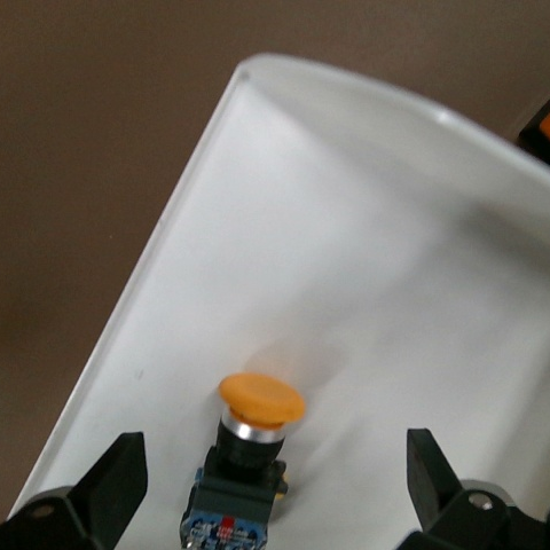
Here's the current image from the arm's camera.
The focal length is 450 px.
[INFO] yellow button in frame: Yes
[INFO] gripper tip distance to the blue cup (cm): No blue cup visible
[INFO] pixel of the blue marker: Can't see any blue marker
